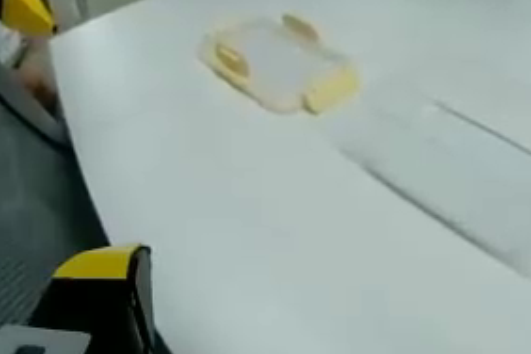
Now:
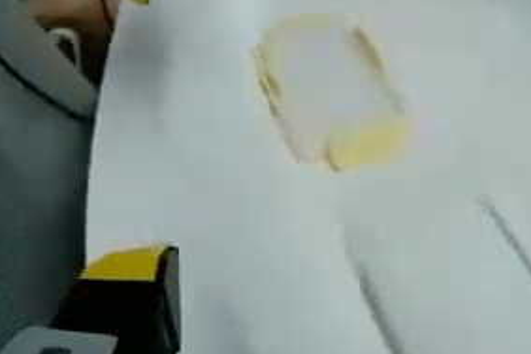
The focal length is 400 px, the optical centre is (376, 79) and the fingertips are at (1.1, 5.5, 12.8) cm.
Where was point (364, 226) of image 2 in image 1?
[353, 141]
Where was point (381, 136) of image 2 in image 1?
[341, 83]
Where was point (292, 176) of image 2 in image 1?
[275, 125]
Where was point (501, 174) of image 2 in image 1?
[443, 86]
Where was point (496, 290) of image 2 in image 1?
[481, 155]
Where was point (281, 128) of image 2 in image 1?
[251, 98]
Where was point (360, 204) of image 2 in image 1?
[344, 129]
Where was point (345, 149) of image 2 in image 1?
[317, 98]
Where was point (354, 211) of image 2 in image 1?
[341, 134]
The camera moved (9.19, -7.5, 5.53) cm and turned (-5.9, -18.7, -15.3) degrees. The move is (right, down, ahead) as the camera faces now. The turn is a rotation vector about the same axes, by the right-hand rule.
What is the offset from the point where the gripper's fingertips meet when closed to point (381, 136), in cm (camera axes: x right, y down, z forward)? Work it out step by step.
Match in image 1: (341, 83)
Lens distortion: small
Corrected for the turn = (341, 83) rotated by (5.9, 18.7, 15.3) degrees = (478, 50)
Shift in x = 478 - 381 = 97 px
Pixels from centre = 478 - 376 = 102 px
Depth = (focal length × move right - pixels from centre × move ahead) / shift = (400 × 9.19 - 102 × 5.53) / 97 = (3676 - 564.06) / 97 = 3111.94 / 97 = 32.1 cm
Right of the camera = (x - centre x) × depth / focal length = (381 - 376) × 32.1 / 400 = 0.4 cm
Down from the camera = (y - centre y) × depth / focal length = (136 - 79) × 32.1 / 400 = 4.6 cm
From the fingertips = (right, down, depth) - fingertips = (0.4, 4.6, 32.1) - (1.1, 5.5, 12.8) = (-0.7, -0.9, 19.3) cm
Between the fingers? no
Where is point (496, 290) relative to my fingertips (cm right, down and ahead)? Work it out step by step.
Match in image 1: (481, 155)
Lens distortion: too large to triangulate
Estimated depth ≈ 22.6 cm
Right of the camera ≈ 7.8 cm
Down from the camera ≈ 13.8 cm
From the fingertips = (right, down, depth) - fingertips = (7.8, 13.8, 22.6) - (1.1, 5.5, 12.8) = (6.7, 8.3, 9.8) cm
Between the fingers? no
